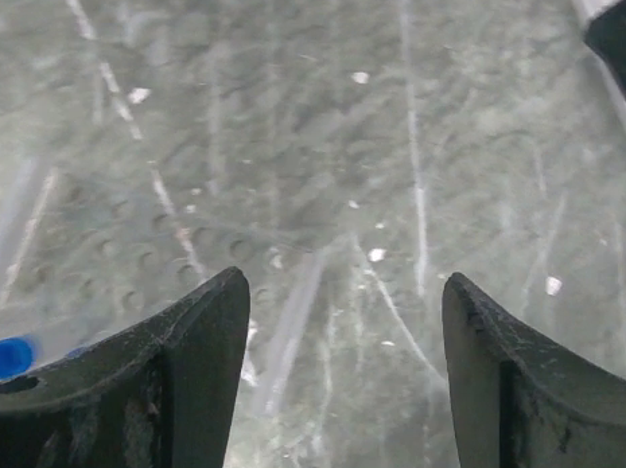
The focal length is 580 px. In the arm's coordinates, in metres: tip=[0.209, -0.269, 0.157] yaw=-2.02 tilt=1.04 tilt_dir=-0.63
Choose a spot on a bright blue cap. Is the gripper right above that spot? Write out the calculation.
Bright blue cap: at (11, 353)
Going straight down, the gripper lands at: (270, 283)
Offset right in the image ≈ -0.091 m
Offset up in the image ≈ -0.024 m
Image right, in the arm's axes = (cos(yaw), sin(yaw)) = (cos(-2.02), sin(-2.02)) = (-0.434, -0.901)
Image up, in the arm's axes = (-sin(yaw), cos(yaw)) = (0.901, -0.434)
Move = offset right × image right + offset up × image up = -0.091 × (-0.434, -0.901) + (-0.024) × (0.901, -0.434) = (0.018, 0.092) m
New position = tip + move = (0.209, -0.269) + (0.018, 0.092) = (0.227, -0.177) m
Distance to move = √(0.018² + 0.092²) = 0.094 m
Lined up (within 0.02 m)? 0.094 ≥ 0.02, so no
